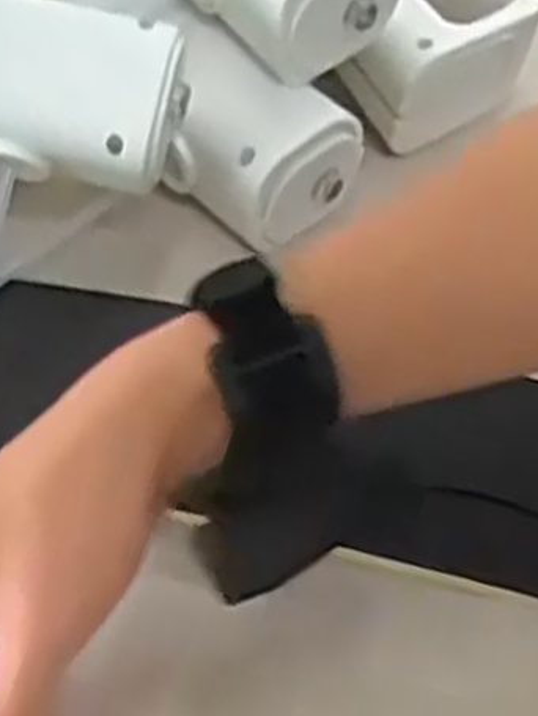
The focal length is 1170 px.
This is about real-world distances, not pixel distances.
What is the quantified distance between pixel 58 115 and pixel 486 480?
20.8 cm

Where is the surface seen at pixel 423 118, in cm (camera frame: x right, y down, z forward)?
(6.8, -10.4, 54.0)

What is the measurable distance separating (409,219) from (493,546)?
0.124 m

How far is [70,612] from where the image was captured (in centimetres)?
31.2

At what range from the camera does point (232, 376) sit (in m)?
0.335

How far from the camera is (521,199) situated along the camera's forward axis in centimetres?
38.0

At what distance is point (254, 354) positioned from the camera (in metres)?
0.335

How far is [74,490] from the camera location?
1.040 feet

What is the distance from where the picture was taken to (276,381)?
33.9cm

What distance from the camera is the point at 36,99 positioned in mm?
447

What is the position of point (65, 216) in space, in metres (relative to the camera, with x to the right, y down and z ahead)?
(-0.091, -0.062, 0.530)

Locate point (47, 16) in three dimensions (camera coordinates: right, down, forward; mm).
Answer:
(-84, -127, 457)

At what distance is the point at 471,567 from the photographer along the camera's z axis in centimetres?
42.8

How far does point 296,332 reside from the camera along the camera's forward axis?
13.34 inches
